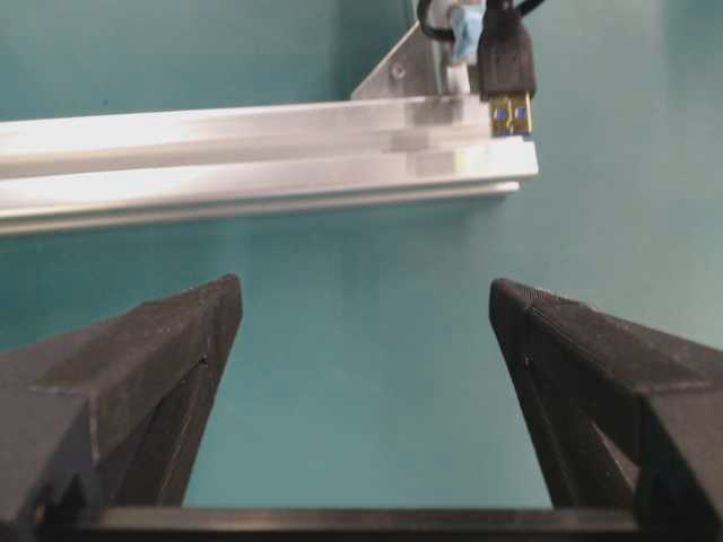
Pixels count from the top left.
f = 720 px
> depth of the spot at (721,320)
10.9 inches
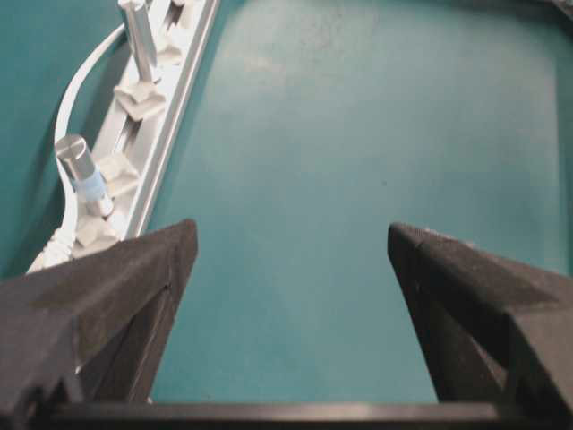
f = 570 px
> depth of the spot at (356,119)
13.0 inches
